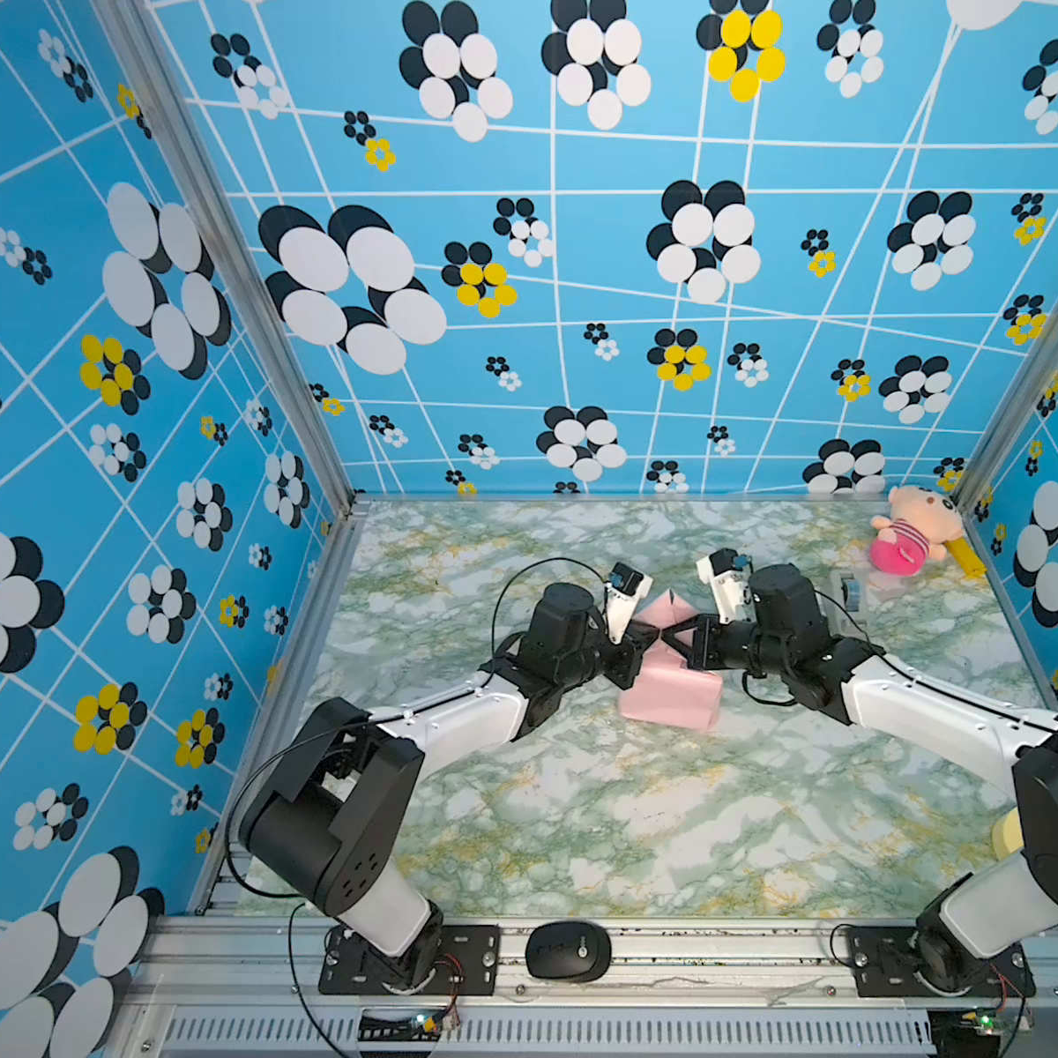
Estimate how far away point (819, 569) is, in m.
1.123
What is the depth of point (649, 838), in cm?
84.2
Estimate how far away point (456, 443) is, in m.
1.186
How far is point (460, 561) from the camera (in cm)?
114.4
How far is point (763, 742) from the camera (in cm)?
92.5
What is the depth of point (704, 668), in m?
0.752
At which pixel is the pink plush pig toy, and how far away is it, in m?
(920, 525), 1.095 m
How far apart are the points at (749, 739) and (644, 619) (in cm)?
23.9
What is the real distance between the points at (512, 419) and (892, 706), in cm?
78.9
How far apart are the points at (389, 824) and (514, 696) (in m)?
0.186
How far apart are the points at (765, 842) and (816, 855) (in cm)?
6.5
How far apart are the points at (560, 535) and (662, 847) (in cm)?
55.8
